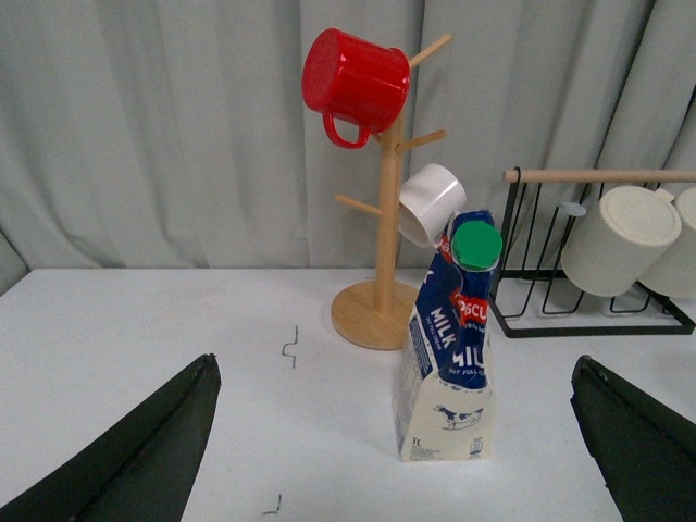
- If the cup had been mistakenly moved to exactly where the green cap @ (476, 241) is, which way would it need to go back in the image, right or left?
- Left.
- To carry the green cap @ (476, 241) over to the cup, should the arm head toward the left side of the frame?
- Yes.
